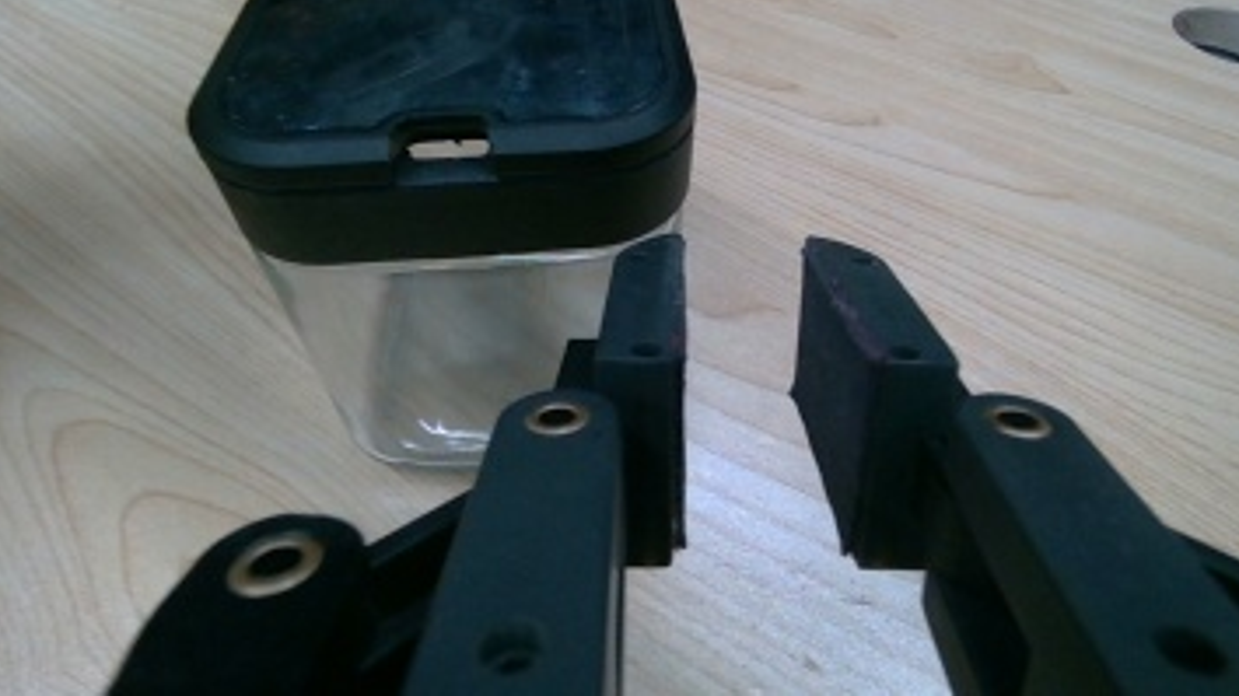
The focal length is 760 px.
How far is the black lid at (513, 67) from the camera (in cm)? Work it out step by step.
Actual span ~ 7.1 cm
Edge pixels: (202, 87), (687, 57)
Apparent span = sqrt((687 - 202)**2 + (87 - 57)**2) = 486 px
Depth = focal length * actual span / apparent span = 760 * 7.1 / 486 = 11.1 cm
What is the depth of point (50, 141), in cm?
24.1
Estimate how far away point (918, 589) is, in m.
0.149
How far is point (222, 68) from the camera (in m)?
0.111
